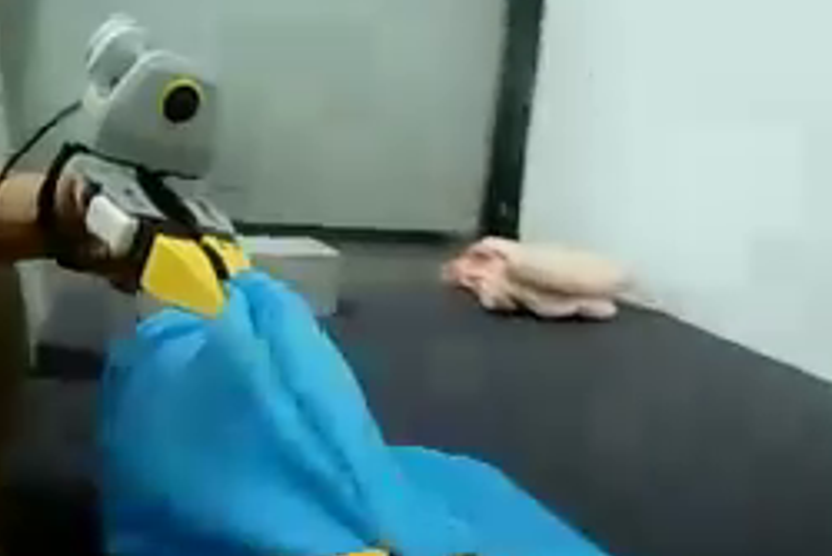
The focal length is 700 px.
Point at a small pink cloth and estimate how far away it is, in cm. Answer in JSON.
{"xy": [544, 281], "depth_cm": 76.6}
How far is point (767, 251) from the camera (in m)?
0.705
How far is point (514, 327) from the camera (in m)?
0.723
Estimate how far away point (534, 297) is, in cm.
76.9
